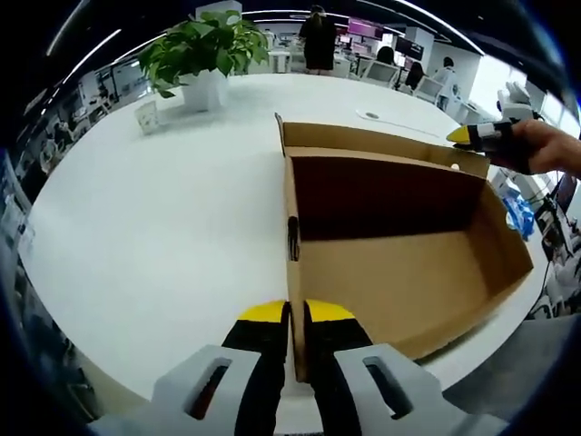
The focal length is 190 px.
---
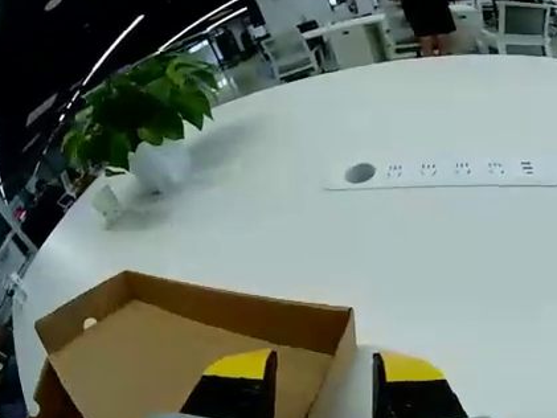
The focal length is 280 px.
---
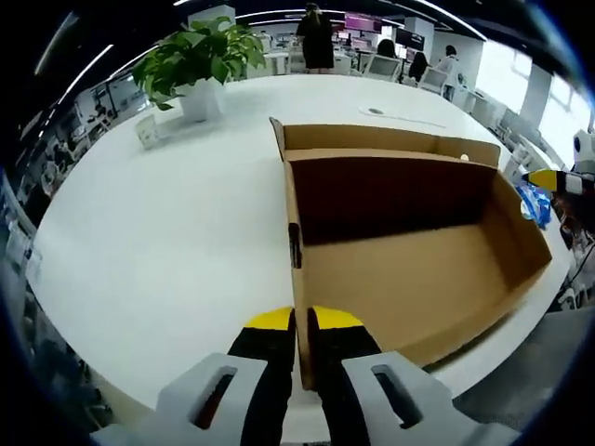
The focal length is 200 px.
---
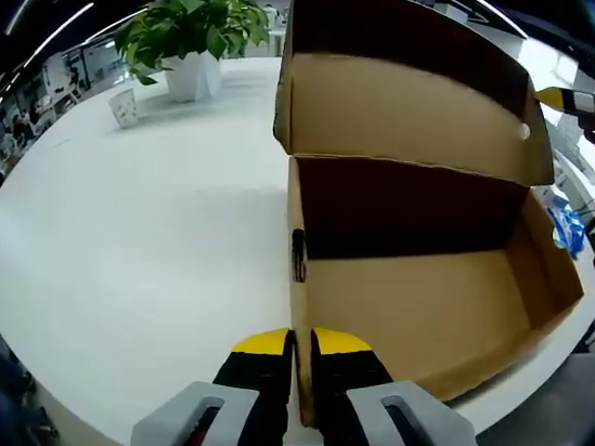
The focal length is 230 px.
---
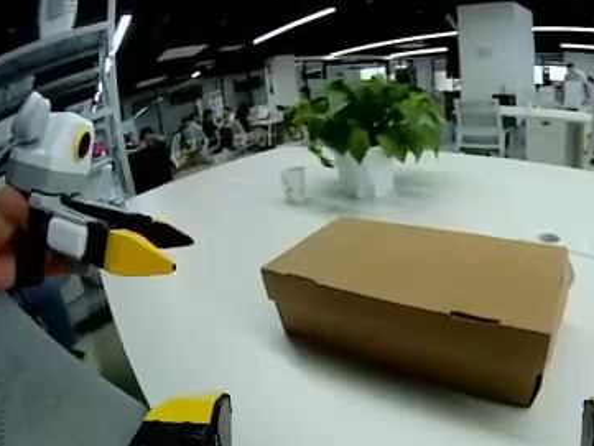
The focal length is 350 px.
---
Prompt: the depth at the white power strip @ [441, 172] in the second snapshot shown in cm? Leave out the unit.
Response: 29.8

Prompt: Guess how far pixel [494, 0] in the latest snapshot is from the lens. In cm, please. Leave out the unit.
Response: 403.5

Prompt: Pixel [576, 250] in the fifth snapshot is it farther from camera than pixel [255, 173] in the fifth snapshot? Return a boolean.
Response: False

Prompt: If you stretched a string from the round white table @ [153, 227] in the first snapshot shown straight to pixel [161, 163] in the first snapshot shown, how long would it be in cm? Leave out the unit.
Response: 15.9

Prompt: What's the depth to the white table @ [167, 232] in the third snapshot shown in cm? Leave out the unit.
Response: 21.8

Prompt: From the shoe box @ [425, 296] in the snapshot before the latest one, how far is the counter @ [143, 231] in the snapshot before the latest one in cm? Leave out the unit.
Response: 29.1

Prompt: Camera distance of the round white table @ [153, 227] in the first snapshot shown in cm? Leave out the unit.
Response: 20.3

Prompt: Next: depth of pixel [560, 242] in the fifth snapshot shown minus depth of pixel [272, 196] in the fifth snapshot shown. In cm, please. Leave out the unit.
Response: -55.9

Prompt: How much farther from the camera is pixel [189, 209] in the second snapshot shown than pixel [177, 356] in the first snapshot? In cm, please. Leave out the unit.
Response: 38.5

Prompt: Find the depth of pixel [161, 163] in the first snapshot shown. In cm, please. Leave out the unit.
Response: 28.8

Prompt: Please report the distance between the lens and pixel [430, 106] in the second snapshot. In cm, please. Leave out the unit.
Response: 43.5

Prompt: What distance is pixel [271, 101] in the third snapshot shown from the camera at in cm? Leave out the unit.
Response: 51.4

